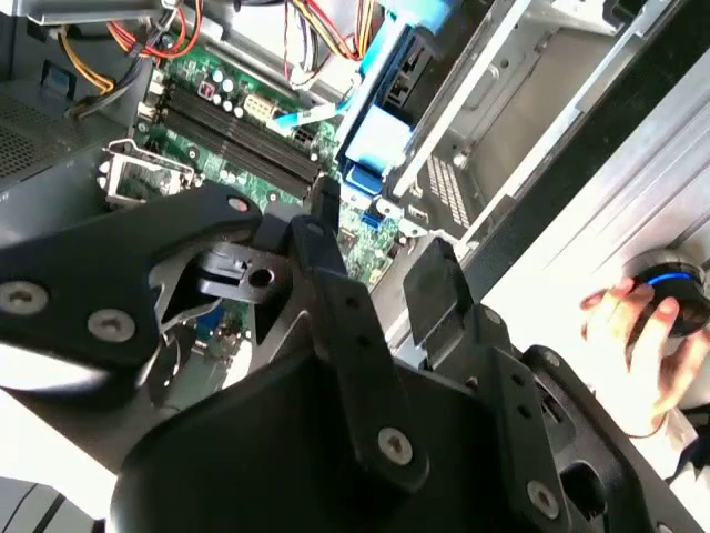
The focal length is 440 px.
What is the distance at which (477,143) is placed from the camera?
35.0cm

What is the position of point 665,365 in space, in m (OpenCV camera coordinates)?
(0.284, 0.092, 0.395)

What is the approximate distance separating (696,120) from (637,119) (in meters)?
0.220

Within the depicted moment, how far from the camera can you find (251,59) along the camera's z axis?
0.330m

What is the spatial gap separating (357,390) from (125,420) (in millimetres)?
34

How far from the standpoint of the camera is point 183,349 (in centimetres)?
40.9

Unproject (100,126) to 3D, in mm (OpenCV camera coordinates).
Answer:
(-203, -111, 350)

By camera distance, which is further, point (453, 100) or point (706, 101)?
point (706, 101)

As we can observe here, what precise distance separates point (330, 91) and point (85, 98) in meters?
0.187

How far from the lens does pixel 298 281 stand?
0.097m

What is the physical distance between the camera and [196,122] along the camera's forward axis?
34.4 centimetres

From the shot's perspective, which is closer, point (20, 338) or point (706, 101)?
point (20, 338)

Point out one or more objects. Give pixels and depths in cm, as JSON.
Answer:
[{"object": "disk", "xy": [382, 144], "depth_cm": 20.3}]

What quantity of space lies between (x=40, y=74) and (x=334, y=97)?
239 mm

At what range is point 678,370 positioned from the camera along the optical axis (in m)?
0.386

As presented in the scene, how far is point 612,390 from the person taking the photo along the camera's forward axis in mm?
409

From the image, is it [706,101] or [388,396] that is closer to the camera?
[388,396]

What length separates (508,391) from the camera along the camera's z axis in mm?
86
